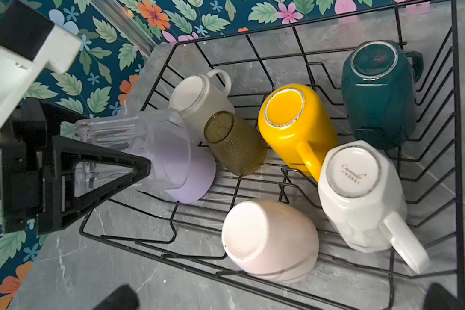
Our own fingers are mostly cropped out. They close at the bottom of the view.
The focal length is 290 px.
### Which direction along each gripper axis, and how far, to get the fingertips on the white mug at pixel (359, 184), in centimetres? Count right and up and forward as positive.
(+7, -5, +14)

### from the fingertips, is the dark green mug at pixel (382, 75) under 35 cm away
yes

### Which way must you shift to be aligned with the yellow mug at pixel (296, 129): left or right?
right

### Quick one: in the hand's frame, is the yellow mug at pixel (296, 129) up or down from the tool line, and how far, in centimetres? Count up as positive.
-5

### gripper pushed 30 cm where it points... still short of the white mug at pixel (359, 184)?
no

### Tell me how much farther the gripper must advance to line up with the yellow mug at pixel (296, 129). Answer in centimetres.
22

